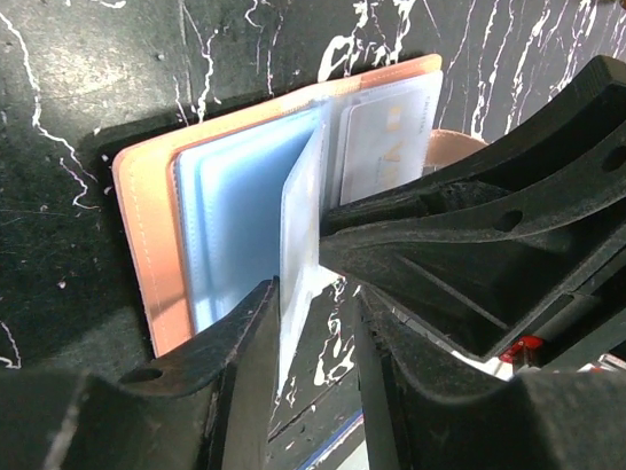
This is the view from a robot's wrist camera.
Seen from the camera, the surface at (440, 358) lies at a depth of 8.4 centimetres.
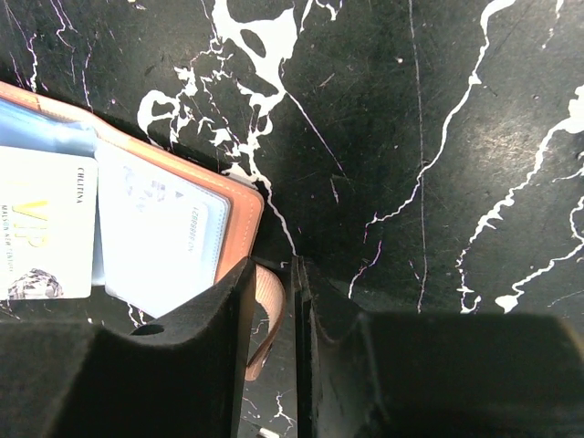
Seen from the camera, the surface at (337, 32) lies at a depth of 10.1 centimetres.
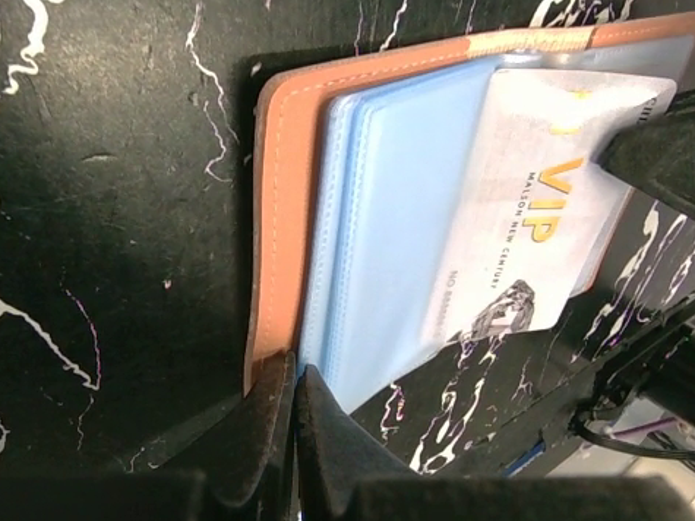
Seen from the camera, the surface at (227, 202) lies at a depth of 11.3 centimetres.
